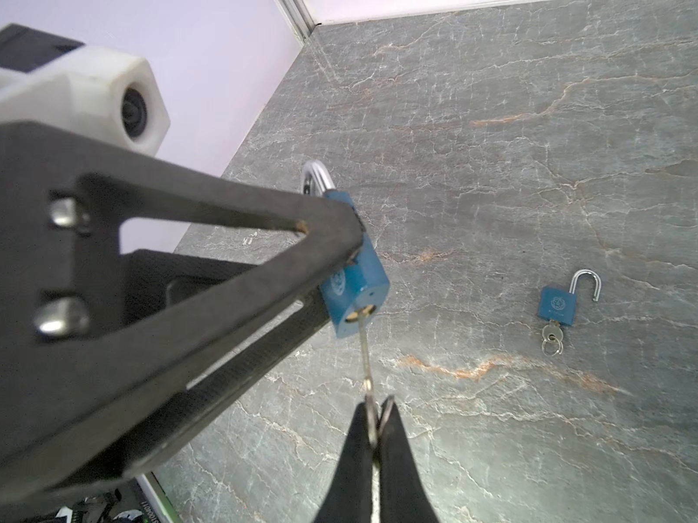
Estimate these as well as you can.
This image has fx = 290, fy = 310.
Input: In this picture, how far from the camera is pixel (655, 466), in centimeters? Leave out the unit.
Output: 17.9
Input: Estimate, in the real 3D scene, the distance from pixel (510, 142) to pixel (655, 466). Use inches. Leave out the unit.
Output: 11.1
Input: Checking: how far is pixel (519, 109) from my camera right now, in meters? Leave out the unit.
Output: 0.315
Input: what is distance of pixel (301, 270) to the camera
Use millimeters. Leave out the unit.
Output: 76
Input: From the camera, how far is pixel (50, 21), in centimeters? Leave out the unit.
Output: 39.1
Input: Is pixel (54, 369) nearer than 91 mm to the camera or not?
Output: Yes
